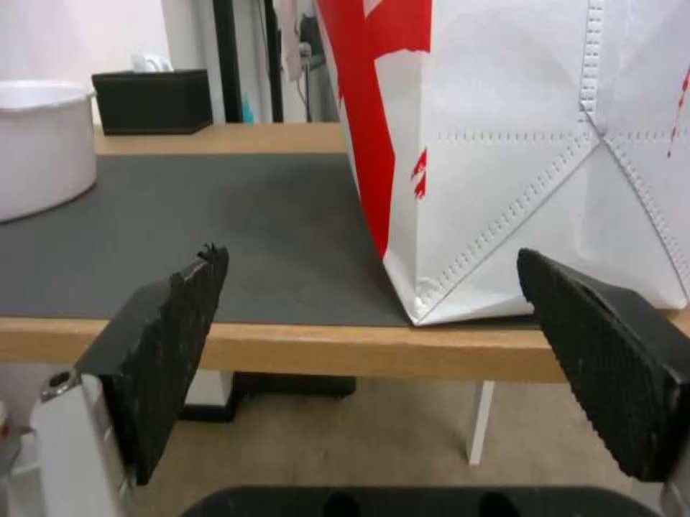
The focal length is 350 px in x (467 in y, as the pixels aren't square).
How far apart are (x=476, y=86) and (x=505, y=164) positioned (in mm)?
44

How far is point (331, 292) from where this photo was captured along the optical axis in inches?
11.83

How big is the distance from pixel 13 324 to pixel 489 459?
114.6 cm

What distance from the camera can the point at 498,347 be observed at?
0.872ft

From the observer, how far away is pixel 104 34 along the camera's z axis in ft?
2.690

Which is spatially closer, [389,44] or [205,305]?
[205,305]

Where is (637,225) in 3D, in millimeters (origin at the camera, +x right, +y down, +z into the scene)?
(201, -17, 240)

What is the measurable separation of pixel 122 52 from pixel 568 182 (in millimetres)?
975

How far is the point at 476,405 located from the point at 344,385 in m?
0.438

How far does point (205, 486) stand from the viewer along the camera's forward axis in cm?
103.0

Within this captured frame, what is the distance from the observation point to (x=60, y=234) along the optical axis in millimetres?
380

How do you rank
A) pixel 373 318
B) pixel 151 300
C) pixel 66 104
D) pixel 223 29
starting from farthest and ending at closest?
pixel 223 29, pixel 66 104, pixel 373 318, pixel 151 300

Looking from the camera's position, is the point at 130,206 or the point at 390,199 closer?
the point at 390,199

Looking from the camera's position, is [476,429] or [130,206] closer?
[130,206]

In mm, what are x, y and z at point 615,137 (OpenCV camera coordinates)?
(173, -59, 223)

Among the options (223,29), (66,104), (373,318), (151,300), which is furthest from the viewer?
(223,29)

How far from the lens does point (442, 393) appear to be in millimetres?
1258

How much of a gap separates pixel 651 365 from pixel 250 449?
1.191 metres

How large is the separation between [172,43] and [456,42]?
864mm

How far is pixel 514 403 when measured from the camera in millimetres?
1228

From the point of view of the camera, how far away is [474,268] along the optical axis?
255mm

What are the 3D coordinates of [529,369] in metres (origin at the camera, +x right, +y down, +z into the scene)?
(0.143, 0.065, 0.272)

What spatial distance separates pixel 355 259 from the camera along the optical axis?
1.109 ft
